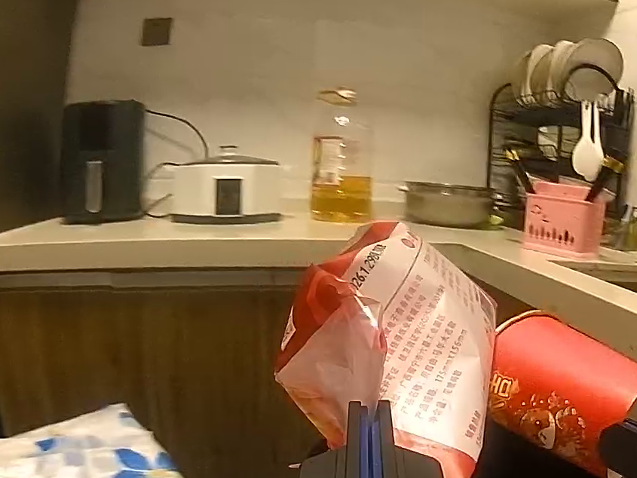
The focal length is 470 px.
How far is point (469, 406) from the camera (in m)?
0.138
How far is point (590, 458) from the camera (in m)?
0.173
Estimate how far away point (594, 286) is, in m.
0.541
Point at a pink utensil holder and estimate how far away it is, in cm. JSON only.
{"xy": [565, 219], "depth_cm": 79.8}
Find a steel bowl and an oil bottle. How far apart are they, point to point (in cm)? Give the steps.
Steel bowl: at (448, 200), depth ≈ 116.8 cm
Oil bottle: at (341, 159), depth ≈ 109.5 cm
Gap across the image ≈ 28.6 cm
Depth gap = 116.8 − 109.5 = 7.3 cm
Straight-line distance = √(gap across the image² + depth gap²) = √(28.6² + 7.3²) = 29.5 cm
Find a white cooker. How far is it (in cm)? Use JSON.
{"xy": [226, 185], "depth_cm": 94.9}
